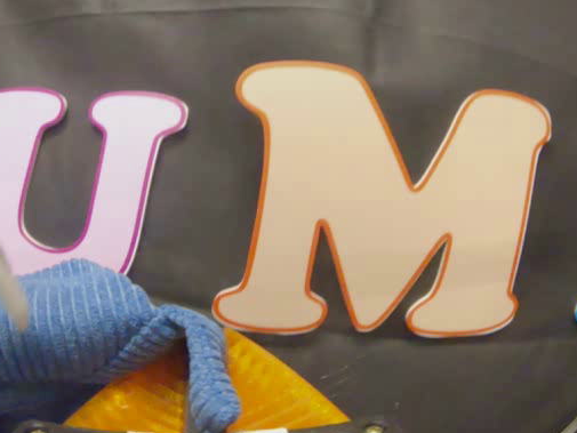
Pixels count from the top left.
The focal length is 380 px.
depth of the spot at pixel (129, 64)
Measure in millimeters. 362
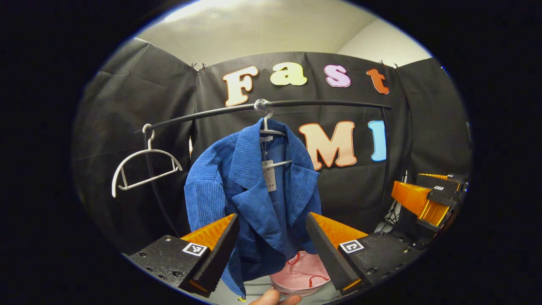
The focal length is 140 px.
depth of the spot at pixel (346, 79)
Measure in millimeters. 646
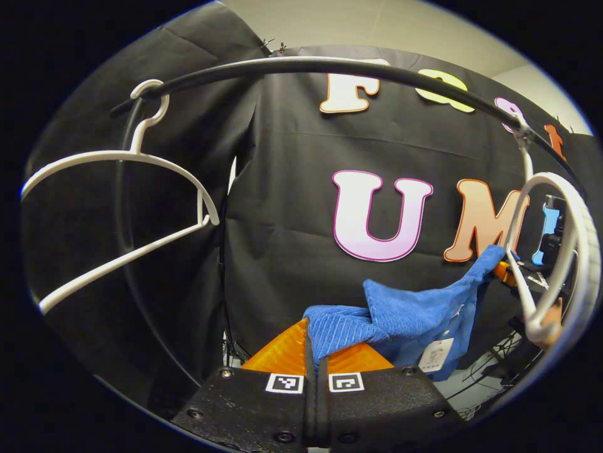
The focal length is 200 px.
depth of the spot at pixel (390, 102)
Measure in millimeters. 497
